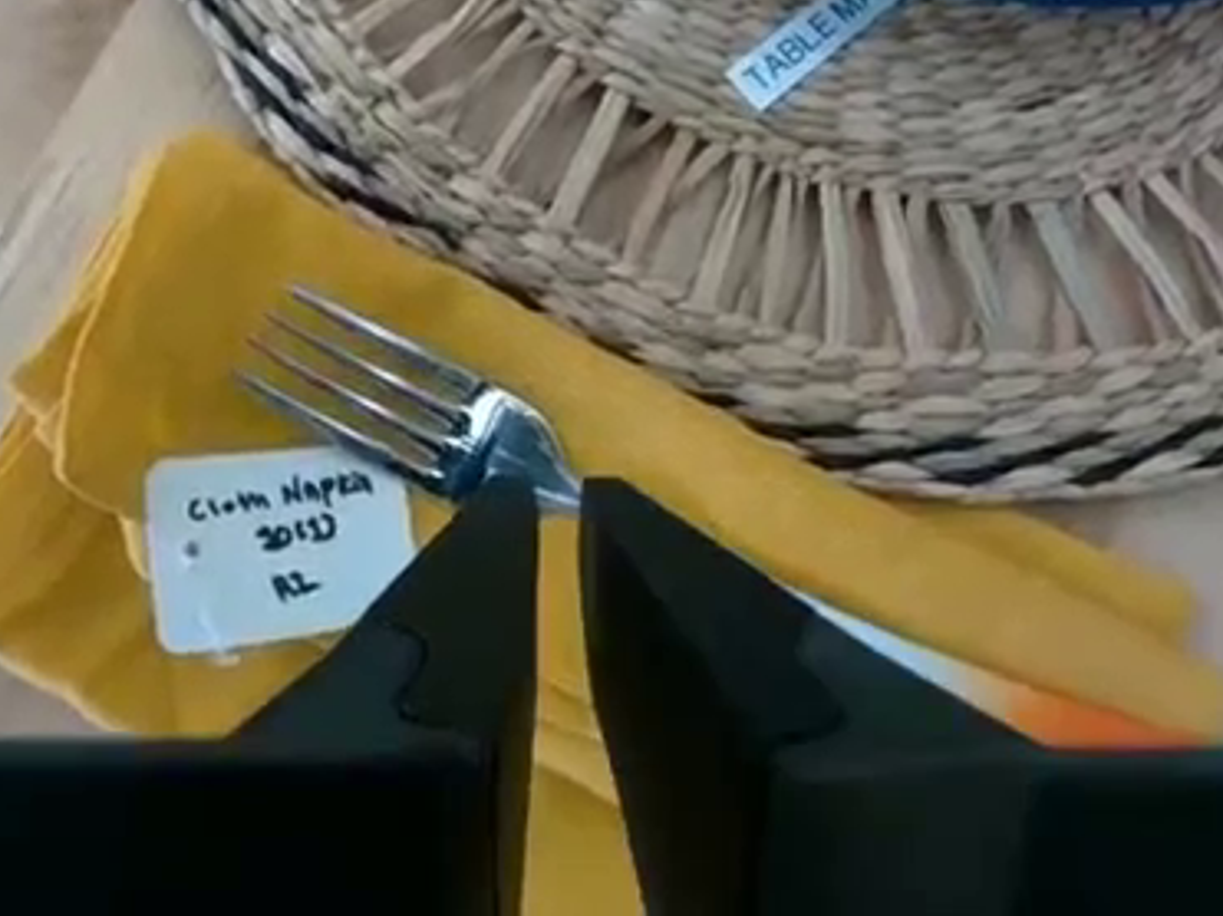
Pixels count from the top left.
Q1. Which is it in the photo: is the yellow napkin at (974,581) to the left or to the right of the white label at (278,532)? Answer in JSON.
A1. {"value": "right"}

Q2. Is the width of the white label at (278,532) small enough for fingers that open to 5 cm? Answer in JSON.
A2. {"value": true}

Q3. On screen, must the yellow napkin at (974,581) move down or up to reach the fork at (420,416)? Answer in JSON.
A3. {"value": "up"}

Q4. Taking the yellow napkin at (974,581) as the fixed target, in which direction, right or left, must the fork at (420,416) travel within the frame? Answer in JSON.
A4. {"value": "right"}

